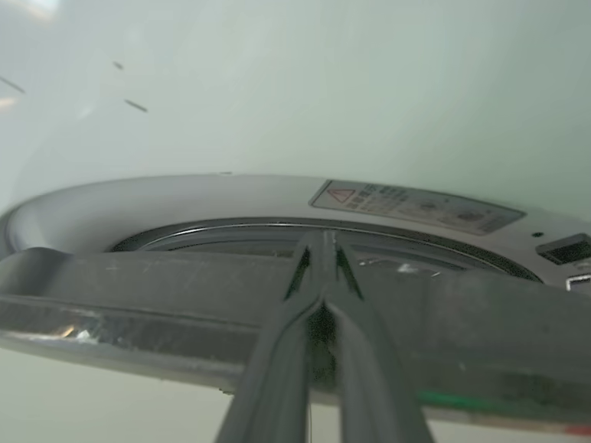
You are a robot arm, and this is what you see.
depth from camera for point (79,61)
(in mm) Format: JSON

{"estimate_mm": 98}

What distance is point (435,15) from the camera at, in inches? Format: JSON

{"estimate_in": 2.8}

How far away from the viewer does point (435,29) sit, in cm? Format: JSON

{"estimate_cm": 7.4}

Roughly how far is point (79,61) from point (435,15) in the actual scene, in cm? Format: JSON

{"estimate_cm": 8.6}

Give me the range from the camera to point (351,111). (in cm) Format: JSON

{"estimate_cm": 9.6}

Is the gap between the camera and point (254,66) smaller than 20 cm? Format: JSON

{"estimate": true}

